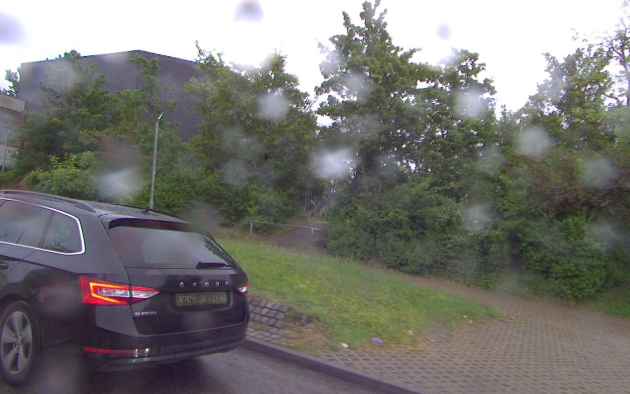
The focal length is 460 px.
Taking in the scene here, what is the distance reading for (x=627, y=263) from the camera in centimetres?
1533

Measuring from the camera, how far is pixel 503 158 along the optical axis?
17942 mm

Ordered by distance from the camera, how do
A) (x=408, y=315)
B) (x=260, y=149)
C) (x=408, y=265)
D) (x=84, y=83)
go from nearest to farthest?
1. (x=408, y=315)
2. (x=408, y=265)
3. (x=260, y=149)
4. (x=84, y=83)

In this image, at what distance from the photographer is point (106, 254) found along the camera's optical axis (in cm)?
342

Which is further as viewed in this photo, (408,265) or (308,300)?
(408,265)

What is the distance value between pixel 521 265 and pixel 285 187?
476 inches

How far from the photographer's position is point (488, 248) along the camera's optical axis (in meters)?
15.2

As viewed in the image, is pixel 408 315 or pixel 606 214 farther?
pixel 606 214

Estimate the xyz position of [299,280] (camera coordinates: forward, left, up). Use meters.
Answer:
(8.10, 0.27, -1.42)

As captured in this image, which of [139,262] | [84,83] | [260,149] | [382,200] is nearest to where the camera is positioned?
[139,262]

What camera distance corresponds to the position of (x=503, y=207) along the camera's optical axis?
16.6 meters

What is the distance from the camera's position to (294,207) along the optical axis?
78.5ft

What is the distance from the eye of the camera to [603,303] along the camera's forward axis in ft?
43.2

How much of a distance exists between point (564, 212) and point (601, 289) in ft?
9.50

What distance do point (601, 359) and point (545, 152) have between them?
493 inches

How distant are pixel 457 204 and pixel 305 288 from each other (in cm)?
1091

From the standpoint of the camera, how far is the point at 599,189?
1421 centimetres

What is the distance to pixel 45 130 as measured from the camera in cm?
2393

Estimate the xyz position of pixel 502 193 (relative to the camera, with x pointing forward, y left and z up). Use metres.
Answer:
(17.45, -7.31, 0.16)

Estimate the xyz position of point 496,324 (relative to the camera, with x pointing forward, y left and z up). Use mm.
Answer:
(8438, -3495, -2354)

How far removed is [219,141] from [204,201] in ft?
18.1

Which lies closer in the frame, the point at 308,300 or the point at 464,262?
the point at 308,300

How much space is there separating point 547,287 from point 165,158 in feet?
57.8
